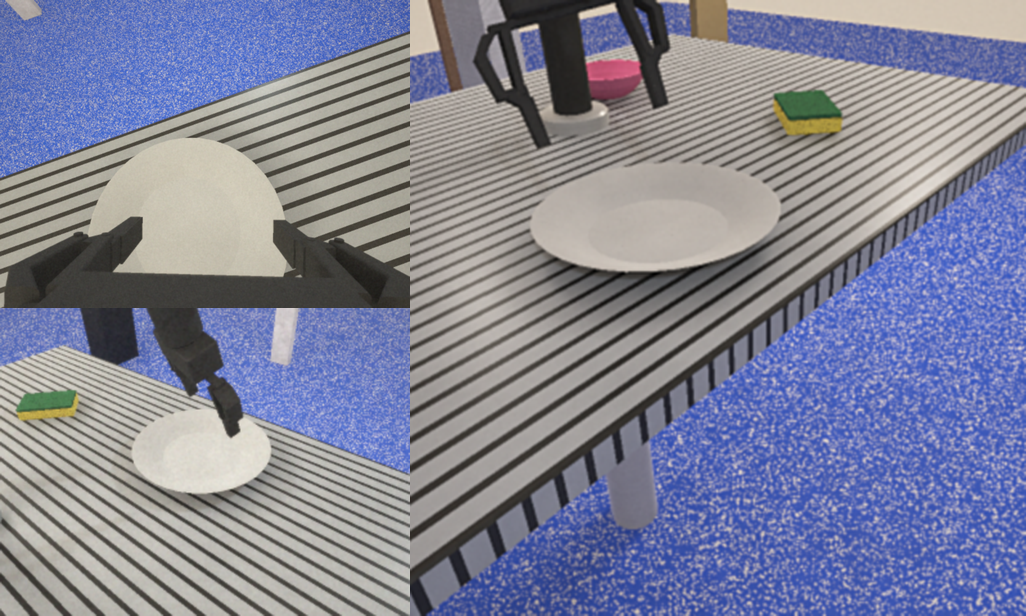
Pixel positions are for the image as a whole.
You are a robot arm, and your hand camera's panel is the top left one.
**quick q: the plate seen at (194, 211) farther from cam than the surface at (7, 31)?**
no

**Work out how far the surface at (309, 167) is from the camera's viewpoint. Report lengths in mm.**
272 mm

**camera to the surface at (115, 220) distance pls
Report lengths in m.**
0.265 m

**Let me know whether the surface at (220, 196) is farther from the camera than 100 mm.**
yes

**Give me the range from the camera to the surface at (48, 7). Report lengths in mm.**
1800 mm

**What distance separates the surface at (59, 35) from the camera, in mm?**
1647 mm

